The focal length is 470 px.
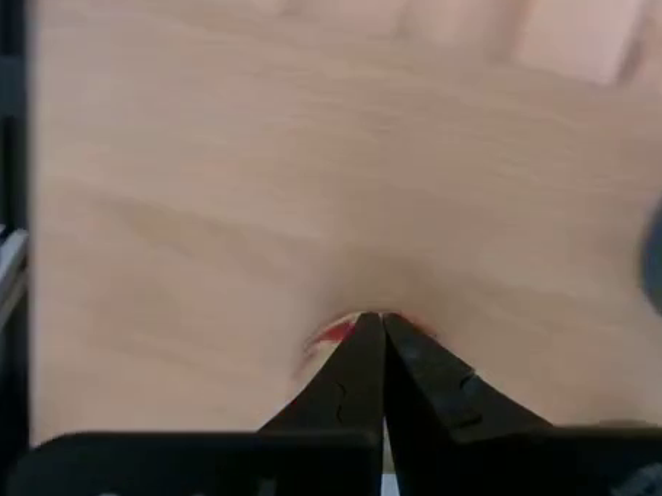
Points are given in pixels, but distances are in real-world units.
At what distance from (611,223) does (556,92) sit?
50 millimetres

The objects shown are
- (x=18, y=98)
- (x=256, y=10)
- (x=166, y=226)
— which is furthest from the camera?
(x=18, y=98)

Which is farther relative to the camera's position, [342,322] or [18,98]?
[18,98]

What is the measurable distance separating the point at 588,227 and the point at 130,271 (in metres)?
0.17

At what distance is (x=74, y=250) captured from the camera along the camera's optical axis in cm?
17.9

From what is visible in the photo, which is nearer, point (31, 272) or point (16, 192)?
point (31, 272)

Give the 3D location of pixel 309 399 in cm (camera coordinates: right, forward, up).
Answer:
(-0.3, 6.6, -2.1)

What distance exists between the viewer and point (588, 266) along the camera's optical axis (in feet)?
0.55

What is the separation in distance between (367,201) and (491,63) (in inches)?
2.38

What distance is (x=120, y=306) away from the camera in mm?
185

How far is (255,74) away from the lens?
0.16 metres

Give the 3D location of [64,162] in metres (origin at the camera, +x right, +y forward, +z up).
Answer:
(-0.095, 0.169, 0.031)

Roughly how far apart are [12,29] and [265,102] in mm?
127

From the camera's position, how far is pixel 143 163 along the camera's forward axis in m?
0.17

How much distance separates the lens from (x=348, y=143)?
0.529 feet

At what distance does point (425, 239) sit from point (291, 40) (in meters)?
0.08

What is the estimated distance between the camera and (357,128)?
0.16 metres

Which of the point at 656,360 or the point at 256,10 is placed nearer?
the point at 256,10

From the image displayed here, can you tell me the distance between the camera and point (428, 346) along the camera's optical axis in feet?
0.28

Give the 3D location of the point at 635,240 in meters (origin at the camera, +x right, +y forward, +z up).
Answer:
(0.107, 0.163, 0.003)

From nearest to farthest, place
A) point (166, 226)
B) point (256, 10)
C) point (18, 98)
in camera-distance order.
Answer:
1. point (256, 10)
2. point (166, 226)
3. point (18, 98)

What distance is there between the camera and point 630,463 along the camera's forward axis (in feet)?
0.11

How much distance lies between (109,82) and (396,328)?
0.13m
